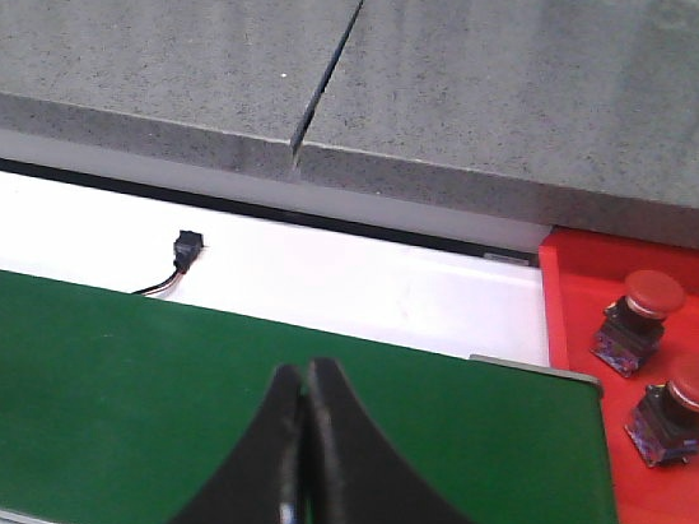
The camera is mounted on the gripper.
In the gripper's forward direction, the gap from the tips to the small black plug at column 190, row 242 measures 15.9 in.
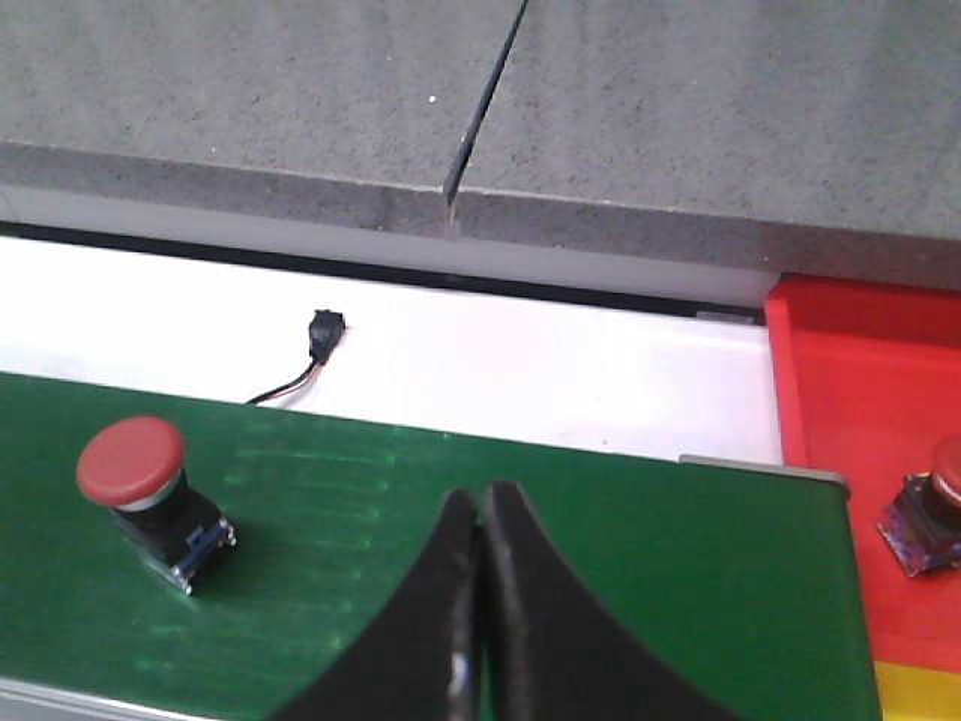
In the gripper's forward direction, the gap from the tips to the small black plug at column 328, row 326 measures 14.7 in.
